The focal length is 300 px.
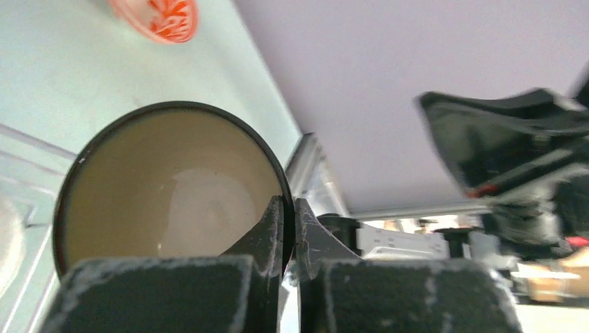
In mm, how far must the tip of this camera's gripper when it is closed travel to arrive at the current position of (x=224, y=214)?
44

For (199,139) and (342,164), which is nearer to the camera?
(199,139)

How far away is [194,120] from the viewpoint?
15.9 cm

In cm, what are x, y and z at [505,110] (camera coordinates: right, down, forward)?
(17.4, -4.7, 24.6)

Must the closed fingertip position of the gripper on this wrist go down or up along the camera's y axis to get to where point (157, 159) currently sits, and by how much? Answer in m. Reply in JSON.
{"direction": "up", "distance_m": 0.022}

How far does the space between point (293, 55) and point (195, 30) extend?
0.983ft

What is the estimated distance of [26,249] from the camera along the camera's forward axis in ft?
0.818

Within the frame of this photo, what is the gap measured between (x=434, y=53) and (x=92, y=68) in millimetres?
558

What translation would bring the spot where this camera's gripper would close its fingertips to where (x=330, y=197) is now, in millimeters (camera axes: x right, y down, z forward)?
(96, 65, 673)

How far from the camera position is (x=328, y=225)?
494mm

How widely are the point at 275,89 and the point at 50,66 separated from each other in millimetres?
426

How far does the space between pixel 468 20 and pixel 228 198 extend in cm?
56.3

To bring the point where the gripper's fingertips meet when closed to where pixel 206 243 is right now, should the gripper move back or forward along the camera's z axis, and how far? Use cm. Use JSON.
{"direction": "forward", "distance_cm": 2.0}

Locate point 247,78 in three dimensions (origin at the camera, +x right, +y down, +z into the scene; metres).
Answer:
(-0.093, -0.172, 0.574)

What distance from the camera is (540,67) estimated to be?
0.535m

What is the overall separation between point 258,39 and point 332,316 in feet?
2.258

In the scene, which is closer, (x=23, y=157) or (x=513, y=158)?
(x=513, y=158)

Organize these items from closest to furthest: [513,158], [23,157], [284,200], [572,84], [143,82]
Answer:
1. [284,200]
2. [513,158]
3. [23,157]
4. [143,82]
5. [572,84]

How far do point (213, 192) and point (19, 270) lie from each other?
0.208 m

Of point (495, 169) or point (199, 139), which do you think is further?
point (495, 169)

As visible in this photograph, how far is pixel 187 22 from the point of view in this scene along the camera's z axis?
0.388 meters

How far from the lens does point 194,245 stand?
0.557 ft

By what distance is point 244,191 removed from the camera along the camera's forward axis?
0.536 feet

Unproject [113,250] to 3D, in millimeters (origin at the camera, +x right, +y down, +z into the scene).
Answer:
(-96, 44, 156)

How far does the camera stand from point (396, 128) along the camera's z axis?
0.698 metres

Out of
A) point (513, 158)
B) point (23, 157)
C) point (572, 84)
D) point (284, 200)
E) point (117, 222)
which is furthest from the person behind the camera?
point (572, 84)

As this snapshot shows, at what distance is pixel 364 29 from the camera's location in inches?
22.75
